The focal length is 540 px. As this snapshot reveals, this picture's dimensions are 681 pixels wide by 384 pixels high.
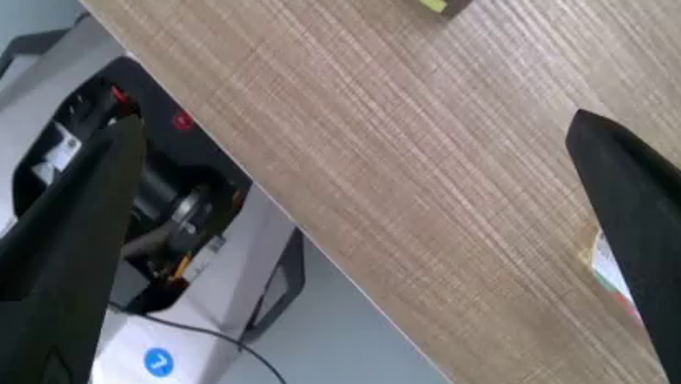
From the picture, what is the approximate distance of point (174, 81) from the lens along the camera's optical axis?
0.25 m

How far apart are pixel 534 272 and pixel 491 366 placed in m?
0.05

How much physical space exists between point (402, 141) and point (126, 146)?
0.516ft

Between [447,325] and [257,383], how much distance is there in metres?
0.98

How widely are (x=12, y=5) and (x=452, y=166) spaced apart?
1090 millimetres

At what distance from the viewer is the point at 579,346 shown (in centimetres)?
25.8

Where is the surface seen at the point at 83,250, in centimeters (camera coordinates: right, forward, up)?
(-4.1, 8.5, -0.9)

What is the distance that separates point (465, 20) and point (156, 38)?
14.0cm

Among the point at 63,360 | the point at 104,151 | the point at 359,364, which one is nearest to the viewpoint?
the point at 63,360

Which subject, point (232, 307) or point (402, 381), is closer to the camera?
point (232, 307)

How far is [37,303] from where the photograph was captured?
0.234 feet

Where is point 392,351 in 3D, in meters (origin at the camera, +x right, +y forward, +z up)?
(0.102, 1.093, -0.312)

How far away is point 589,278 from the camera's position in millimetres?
251

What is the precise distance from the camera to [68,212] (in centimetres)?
8.6

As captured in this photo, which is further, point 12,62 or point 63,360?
point 12,62

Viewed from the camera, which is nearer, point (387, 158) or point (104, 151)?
point (104, 151)

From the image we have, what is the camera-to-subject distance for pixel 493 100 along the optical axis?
23.8 cm

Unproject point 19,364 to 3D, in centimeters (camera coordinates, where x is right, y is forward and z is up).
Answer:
(-4.0, 6.6, -2.1)

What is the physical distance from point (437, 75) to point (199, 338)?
0.76 m

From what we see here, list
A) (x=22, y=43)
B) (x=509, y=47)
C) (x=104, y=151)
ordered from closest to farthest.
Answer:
(x=104, y=151) < (x=509, y=47) < (x=22, y=43)

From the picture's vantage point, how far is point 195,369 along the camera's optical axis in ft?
2.87

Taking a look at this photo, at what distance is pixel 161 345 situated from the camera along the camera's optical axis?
857 millimetres

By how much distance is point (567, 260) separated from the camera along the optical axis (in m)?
0.25
